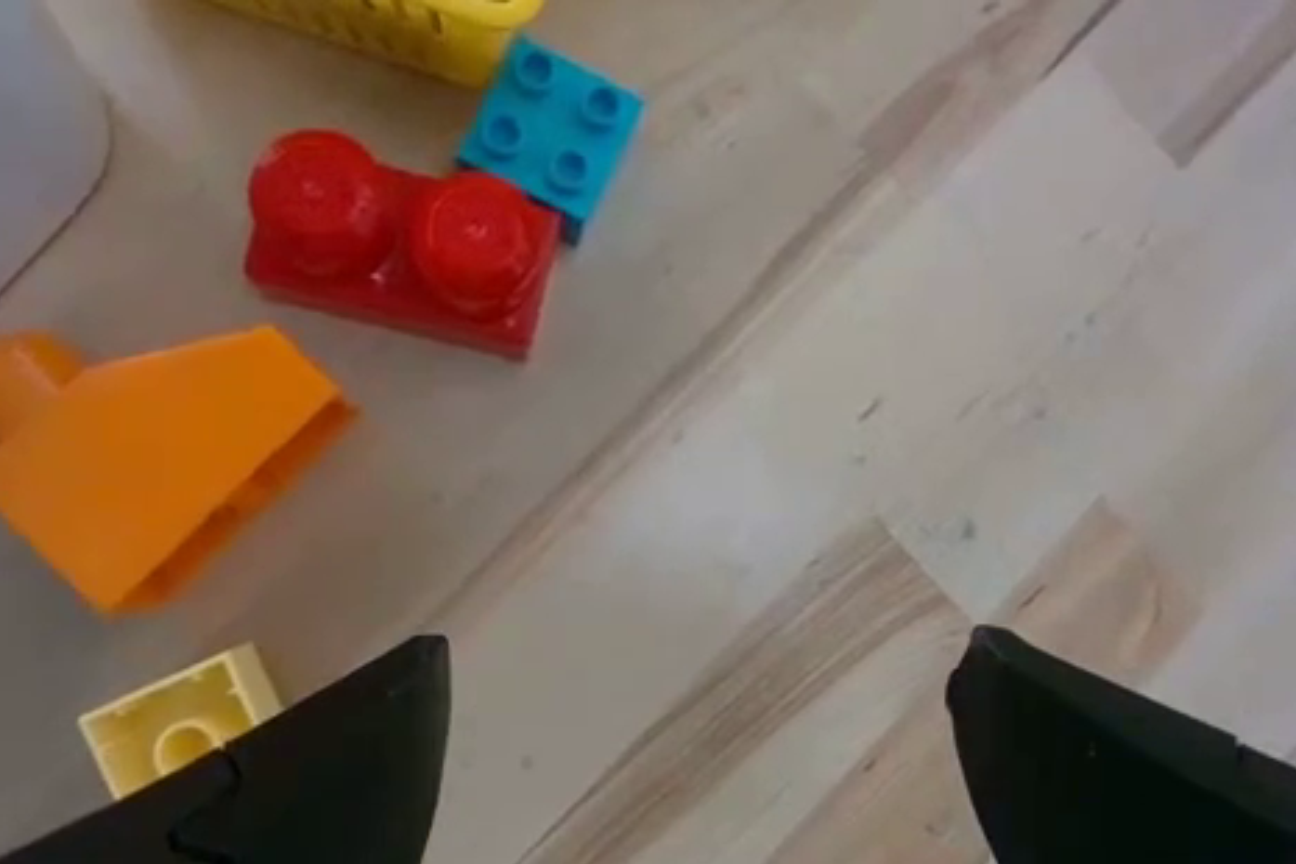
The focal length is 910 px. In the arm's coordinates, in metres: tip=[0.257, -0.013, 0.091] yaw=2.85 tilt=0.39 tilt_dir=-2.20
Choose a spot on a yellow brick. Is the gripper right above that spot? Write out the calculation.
Yellow brick: pixel (176, 717)
Where the gripper would land: (601, 600)
Gap right in the picture ~ -0.089 m
Gap up in the picture ~ -0.020 m
Picture right, in the arm's axes = (cos(yaw), sin(yaw)) = (cos(2.85), sin(2.85)) = (-0.958, 0.287)
Picture up, in the arm's axes = (-sin(yaw), cos(yaw)) = (-0.287, -0.958)
Move = gap right * picture right + gap up * picture up = -0.089 * (-0.958, 0.287) + (-0.020) * (-0.287, -0.958) = (0.091, -0.006) m
Goal = tip + move = (0.257, -0.013) + (0.091, -0.006) = (0.348, -0.019) m
Length of the move = sqrt(0.091**2 + (-0.006)**2) = 0.091 m
Lined up (within 0.02 m)? 0.091 >= 0.02, so no
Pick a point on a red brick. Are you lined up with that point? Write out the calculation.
Red brick: pixel (402, 238)
Where the gripper would land: (601, 600)
Gap right in the picture ~ -0.044 m
Gap up in the picture ~ 0.077 m
Picture right, in the arm's axes = (cos(yaw), sin(yaw)) = (cos(2.85), sin(2.85)) = (-0.958, 0.287)
Picture up, in the arm's axes = (-sin(yaw), cos(yaw)) = (-0.287, -0.958)
Move = gap right * picture right + gap up * picture up = -0.044 * (-0.958, 0.287) + 0.077 * (-0.287, -0.958) = (0.020, -0.086) m
Goal = tip + move = (0.257, -0.013) + (0.020, -0.086) = (0.277, -0.099) m
Length of the move = sqrt(0.020**2 + (-0.086)**2) = 0.088 m
Lined up (within 0.02 m)? 0.088 >= 0.02, so no
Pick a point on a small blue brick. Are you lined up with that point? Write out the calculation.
Small blue brick: pixel (550, 126)
Where the gripper would land: (601, 600)
Gap right in the picture ~ -0.014 m
Gap up in the picture ~ 0.105 m
Picture right, in the arm's axes = (cos(yaw), sin(yaw)) = (cos(2.85), sin(2.85)) = (-0.958, 0.287)
Picture up, in the arm's axes = (-sin(yaw), cos(yaw)) = (-0.287, -0.958)
Move = gap right * picture right + gap up * picture up = -0.014 * (-0.958, 0.287) + 0.105 * (-0.287, -0.958) = (-0.017, -0.105) m
Goal = tip + move = (0.257, -0.013) + (-0.017, -0.105) = (0.240, -0.118) m
Length of the move = sqrt((-0.017)**2 + (-0.105)**2) = 0.106 m
Lined up (within 0.02 m)? 0.106 >= 0.02, so no
